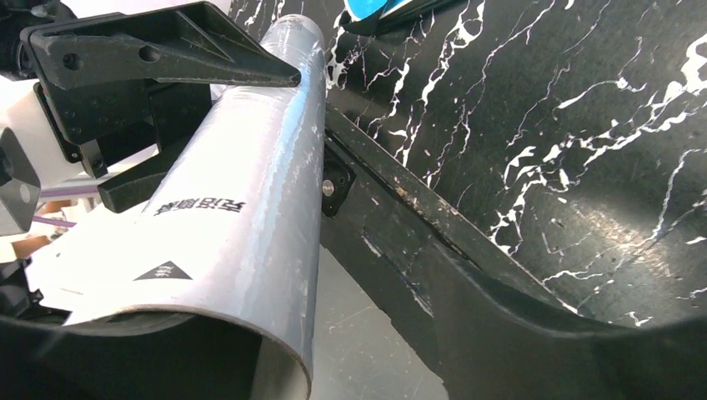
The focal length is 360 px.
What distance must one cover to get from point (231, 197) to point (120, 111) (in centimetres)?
15.0

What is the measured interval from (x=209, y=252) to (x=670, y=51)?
11.14 inches

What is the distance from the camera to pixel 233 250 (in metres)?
0.095

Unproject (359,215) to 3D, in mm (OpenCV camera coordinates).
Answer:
(7, 13, 420)

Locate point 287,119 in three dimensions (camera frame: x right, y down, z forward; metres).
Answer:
(-0.032, -0.040, 0.173)

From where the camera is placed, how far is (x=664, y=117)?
0.734 feet

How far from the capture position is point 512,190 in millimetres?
294

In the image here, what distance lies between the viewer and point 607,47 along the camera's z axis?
239mm

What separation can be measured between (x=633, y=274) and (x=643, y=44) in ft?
0.496

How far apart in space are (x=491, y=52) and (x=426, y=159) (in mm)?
106

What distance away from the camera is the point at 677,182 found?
0.732 feet

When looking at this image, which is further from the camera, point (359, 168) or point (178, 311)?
point (359, 168)

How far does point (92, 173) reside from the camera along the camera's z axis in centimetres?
21.8

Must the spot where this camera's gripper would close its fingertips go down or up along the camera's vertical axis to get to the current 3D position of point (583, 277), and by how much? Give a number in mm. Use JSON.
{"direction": "down", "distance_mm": 35}

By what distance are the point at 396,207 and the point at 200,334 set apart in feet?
1.037

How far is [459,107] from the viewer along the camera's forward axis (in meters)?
0.317

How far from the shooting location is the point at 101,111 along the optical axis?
0.658ft

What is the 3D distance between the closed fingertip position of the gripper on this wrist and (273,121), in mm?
70

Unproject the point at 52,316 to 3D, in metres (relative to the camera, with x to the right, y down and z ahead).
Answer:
(-0.290, 0.108, 0.343)

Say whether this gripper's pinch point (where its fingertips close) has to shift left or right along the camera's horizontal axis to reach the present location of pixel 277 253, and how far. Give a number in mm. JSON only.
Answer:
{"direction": "left", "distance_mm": 20}

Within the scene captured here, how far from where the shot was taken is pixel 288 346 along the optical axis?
0.085 m

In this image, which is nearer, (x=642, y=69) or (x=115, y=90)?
(x=115, y=90)

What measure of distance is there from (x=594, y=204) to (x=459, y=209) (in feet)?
0.346

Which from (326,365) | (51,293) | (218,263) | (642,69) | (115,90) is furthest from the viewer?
(326,365)

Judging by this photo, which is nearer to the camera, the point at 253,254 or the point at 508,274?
the point at 253,254

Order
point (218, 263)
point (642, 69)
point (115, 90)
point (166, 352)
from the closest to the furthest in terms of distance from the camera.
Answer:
point (166, 352)
point (218, 263)
point (115, 90)
point (642, 69)

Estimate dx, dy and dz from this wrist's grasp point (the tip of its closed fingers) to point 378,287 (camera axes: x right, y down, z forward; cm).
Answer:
(3.0, 7.5, 26.2)
